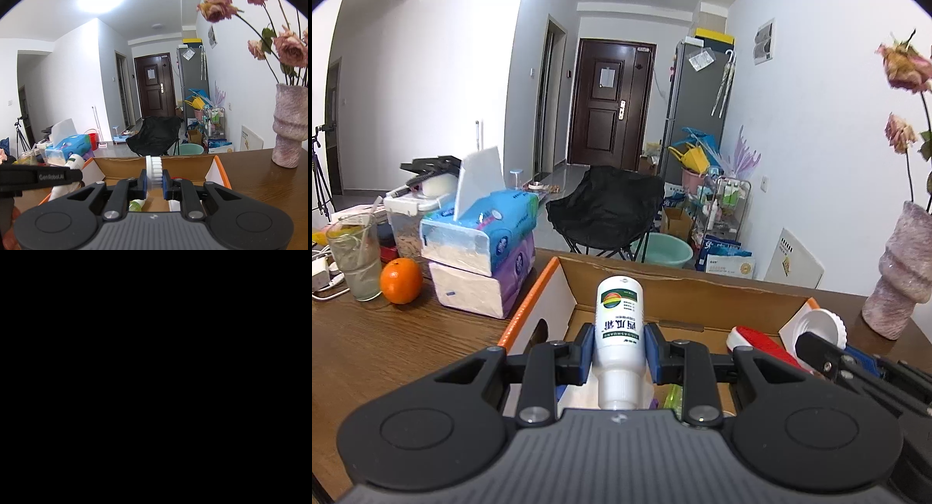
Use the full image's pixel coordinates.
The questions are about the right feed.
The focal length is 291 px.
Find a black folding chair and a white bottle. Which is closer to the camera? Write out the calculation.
Black folding chair: pixel (606, 209), depth ≈ 159.5 cm
White bottle: pixel (619, 306), depth ≈ 14.4 cm
Depths: 14.4 < 159.5
Answer: white bottle
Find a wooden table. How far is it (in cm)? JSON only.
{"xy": [389, 348], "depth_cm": 24.1}
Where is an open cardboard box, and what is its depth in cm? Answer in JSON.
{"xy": [660, 277], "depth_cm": 32.8}
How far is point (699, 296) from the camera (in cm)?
33.4
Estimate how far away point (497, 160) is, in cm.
34.1
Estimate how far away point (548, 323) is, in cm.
27.9
